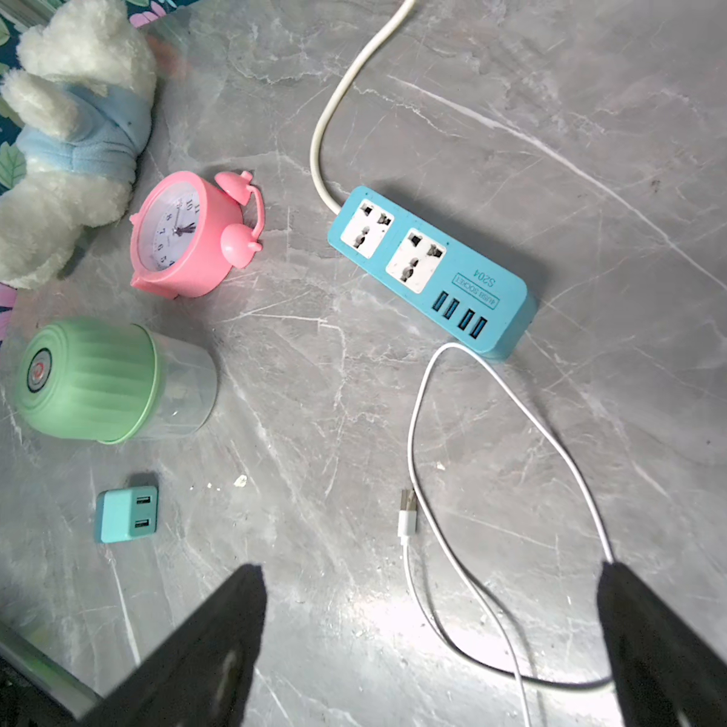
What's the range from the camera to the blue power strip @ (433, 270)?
10.5 inches.

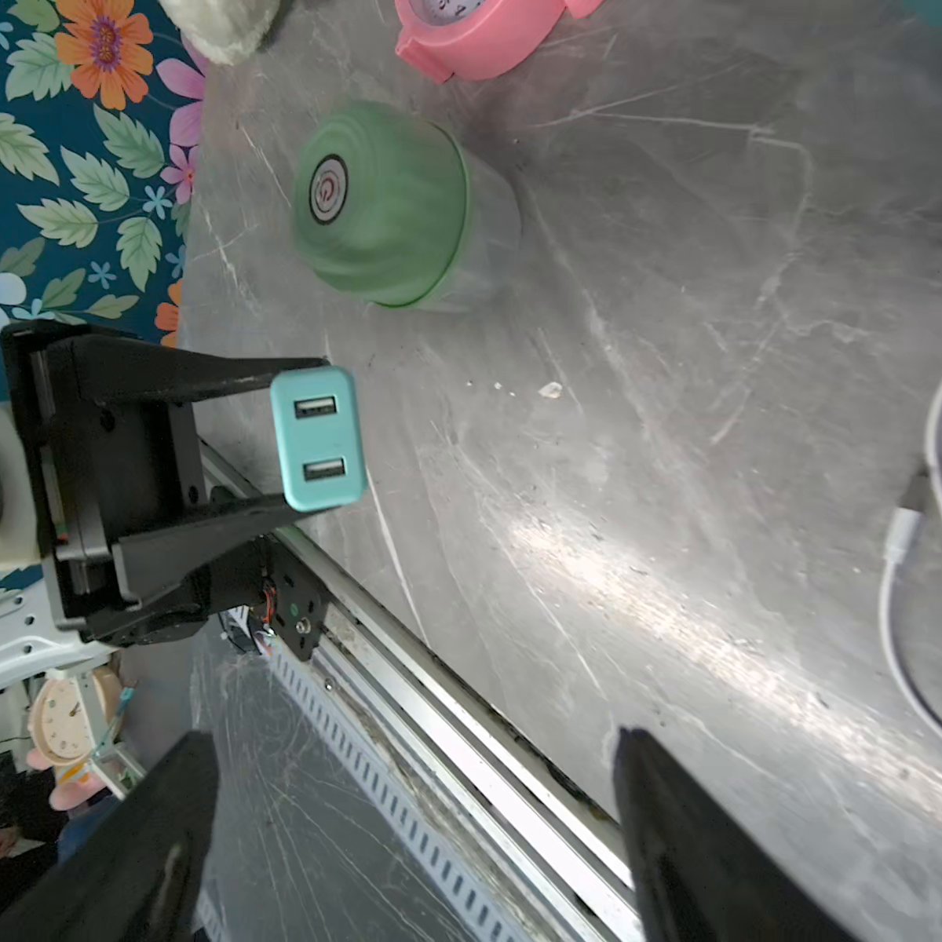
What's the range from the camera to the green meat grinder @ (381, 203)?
9.4 inches.

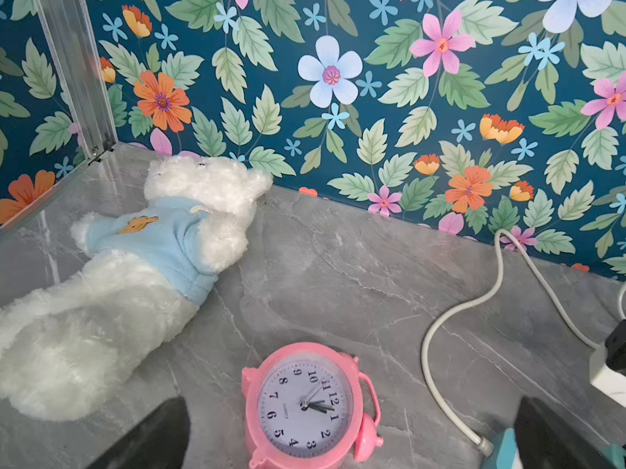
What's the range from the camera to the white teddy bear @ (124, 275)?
11.4 inches.

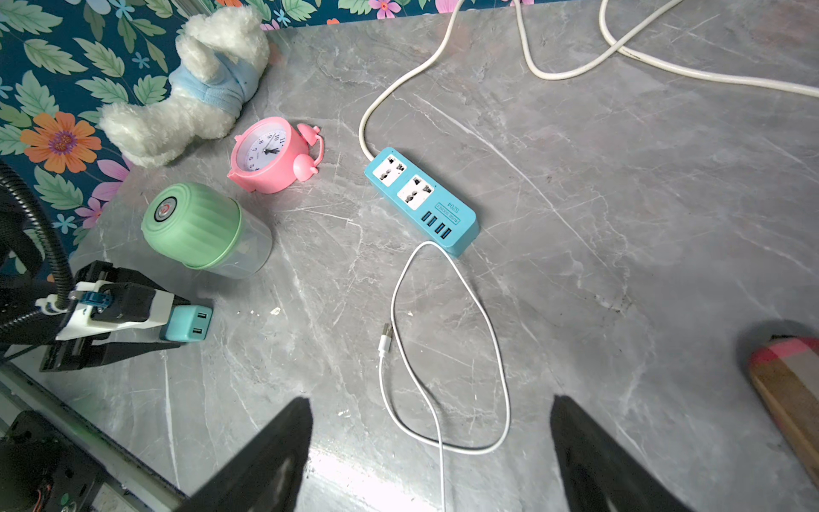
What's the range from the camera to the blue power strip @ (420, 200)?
12.9 inches.

